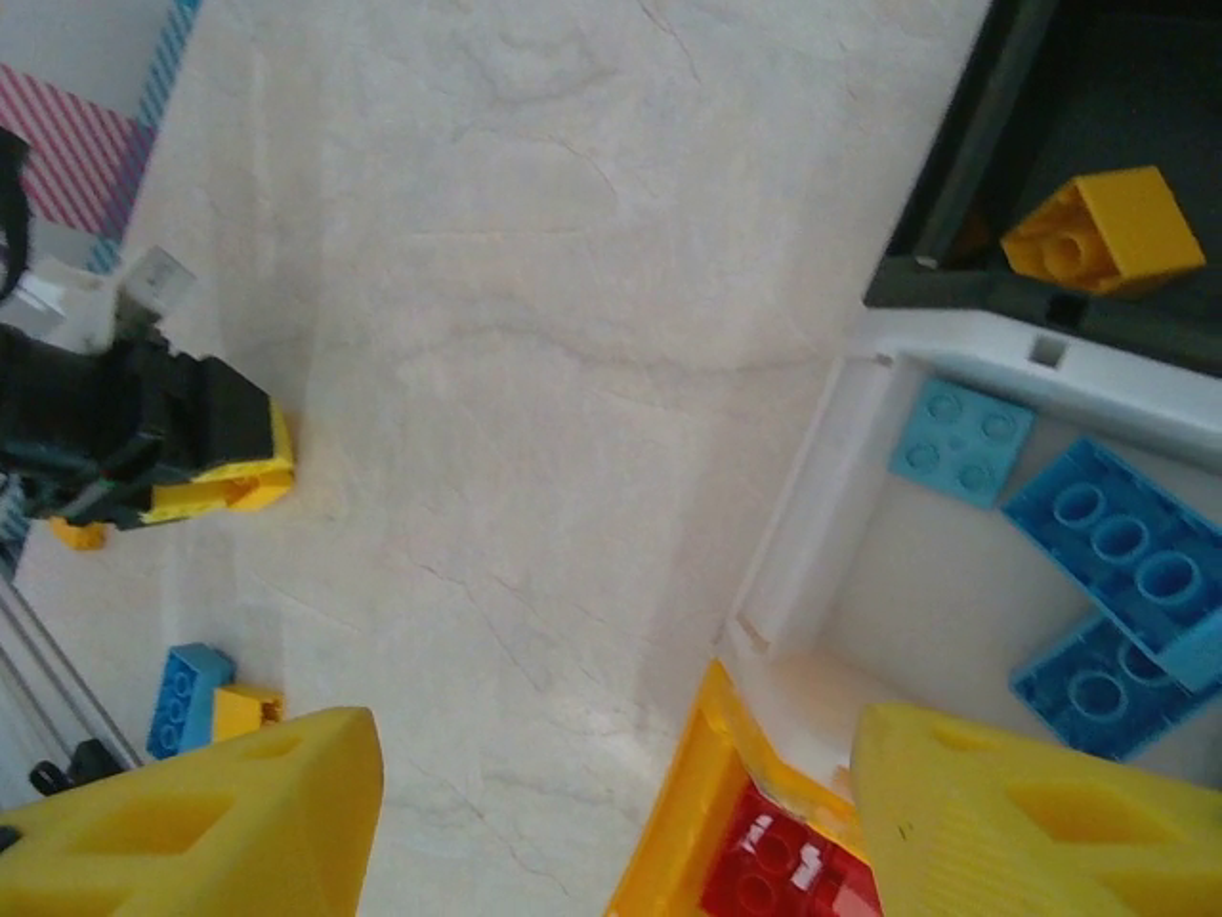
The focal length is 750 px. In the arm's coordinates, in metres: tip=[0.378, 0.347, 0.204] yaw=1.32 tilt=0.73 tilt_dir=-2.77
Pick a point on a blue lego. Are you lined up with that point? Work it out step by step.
Blue lego: at (961, 440)
Going straight down, the gripper lands at: (863, 615)
Gap right in the picture ≈ 0.035 m
Gap up in the picture ≈ 0.054 m
Picture right, in the arm's axes = (cos(yaw), sin(yaw)) = (cos(1.32), sin(1.32)) = (0.248, 0.969)
Picture up, in the arm's axes = (-sin(yaw), cos(yaw)) = (-0.969, 0.248)
Move = gap right × picture right + gap up × picture up = 0.035 × (0.248, 0.969) + 0.054 × (-0.969, 0.248) = (-0.044, 0.047) m
Goal = tip + move = (0.378, 0.347) + (-0.044, 0.047) = (0.334, 0.394) m
Length of the move = √((-0.044)² + 0.047²) = 0.064 m
Lined up (within 0.02 m)? 0.064 ≥ 0.02, so no
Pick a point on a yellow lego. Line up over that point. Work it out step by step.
Yellow lego: at (243, 707)
Going straight down, the gripper lands at: (863, 615)
Gap right in the picture ≈ -0.316 m
Gap up in the picture ≈ -0.058 m
Picture right, in the arm's axes = (cos(yaw), sin(yaw)) = (cos(1.32), sin(1.32)) = (0.248, 0.969)
Picture up, in the arm's axes = (-sin(yaw), cos(yaw)) = (-0.969, 0.248)
Move = gap right × picture right + gap up × picture up = -0.316 × (0.248, 0.969) + (-0.058) × (-0.969, 0.248) = (-0.022, -0.321) m
Goal = tip + move = (0.378, 0.347) + (-0.022, -0.321) = (0.356, 0.026) m
Length of the move = √((-0.022)² + (-0.321)²) = 0.322 m
Lined up before the move (within 0.02 m)? 0.322 ≥ 0.02, so no
